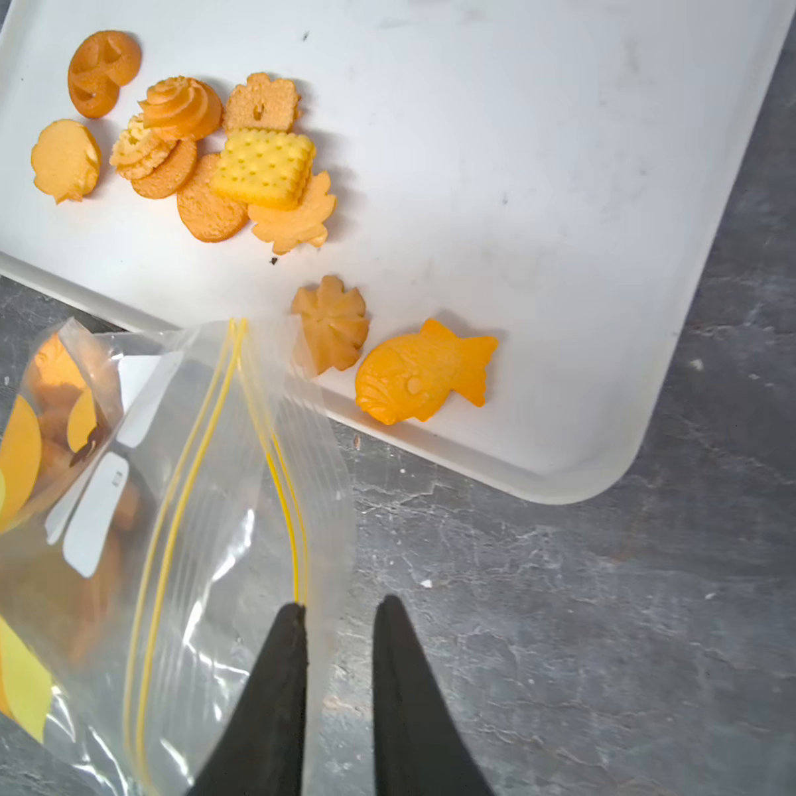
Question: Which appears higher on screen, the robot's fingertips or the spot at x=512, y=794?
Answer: the robot's fingertips

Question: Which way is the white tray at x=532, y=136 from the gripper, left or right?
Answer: right

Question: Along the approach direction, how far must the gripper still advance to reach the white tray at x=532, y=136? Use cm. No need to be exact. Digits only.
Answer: 17

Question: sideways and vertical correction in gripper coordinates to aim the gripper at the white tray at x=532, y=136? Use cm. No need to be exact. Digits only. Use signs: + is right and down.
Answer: [+9, -9]

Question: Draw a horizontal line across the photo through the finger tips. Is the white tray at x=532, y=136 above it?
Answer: yes

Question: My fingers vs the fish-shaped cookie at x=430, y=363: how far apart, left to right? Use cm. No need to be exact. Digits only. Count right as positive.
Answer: +4

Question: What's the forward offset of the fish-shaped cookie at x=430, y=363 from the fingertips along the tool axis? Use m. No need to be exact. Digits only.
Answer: 0.11

